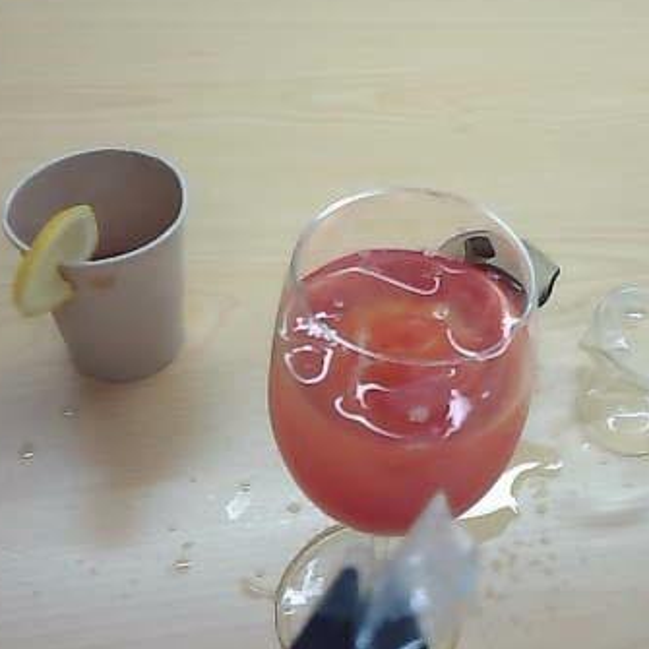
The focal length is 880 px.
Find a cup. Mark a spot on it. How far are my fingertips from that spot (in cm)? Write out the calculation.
Where the fingertips would meet: pixel (366, 605), depth ≈ 9.5 cm
Cup: pixel (119, 326), depth ≈ 39.7 cm
Forward = object depth - fingertip depth = 39.7 - 9.5 = 30.2 cm
Right of the fingertips ≈ -14.1 cm
Down from the fingertips ≈ -0.5 cm
Straight-line distance = √(forward² + right² + down²) = √(30.2² + (-14.1)² + (-0.5)²) = 33.3 cm
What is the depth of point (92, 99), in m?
0.588
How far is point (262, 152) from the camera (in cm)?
57.0
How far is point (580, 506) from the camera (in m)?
0.412
